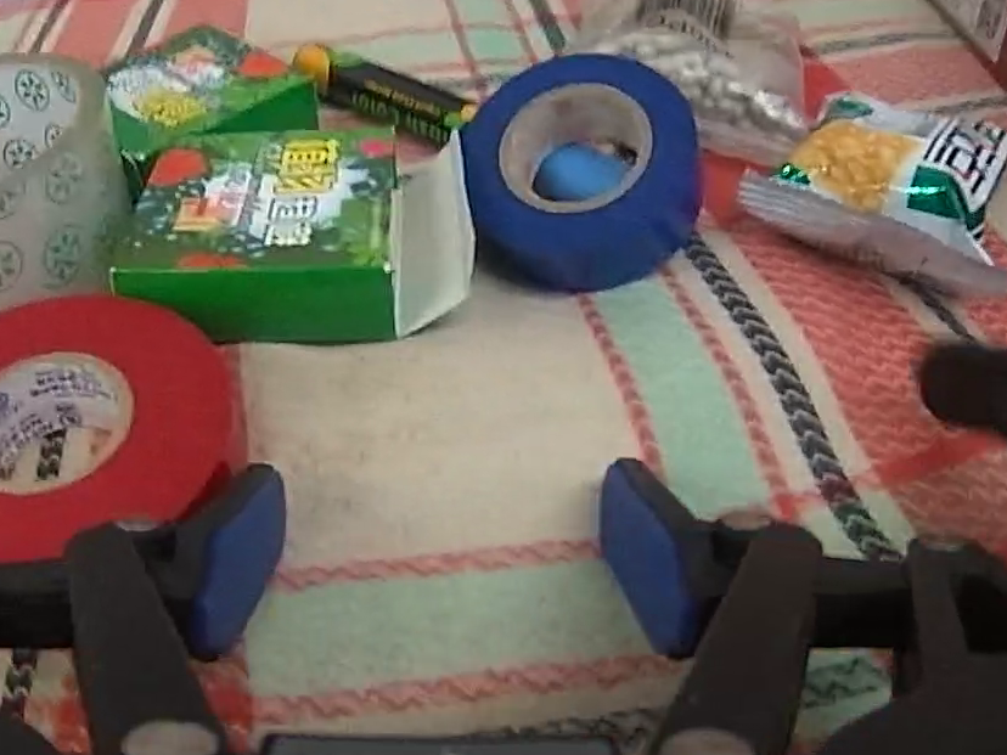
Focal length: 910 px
Operator: Which side of the photo, bottom or top, should a crop start from so that the blue tape roll located at [619, 237] disappears before the red tape roll located at [58, 418]? Answer in JSON.
Robot: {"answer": "top"}
Operator: Nudging the red tape roll located at [58, 418] so it sits nearer the image's vertical centre line means moving it which way, right or left? Answer in JSON.
Robot: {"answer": "right"}
Operator: If the image is given a quarter turn clockwise, would the blue tape roll located at [619, 237] end up below or above the red tape roll located at [58, 418]? Answer in JSON.
Robot: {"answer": "below"}
Operator: With y growing downward, would a filter keeping objects whose y is smaller than the y of the red tape roll located at [58, 418] keep the blue tape roll located at [619, 237]? Answer in JSON.
Robot: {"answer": "yes"}
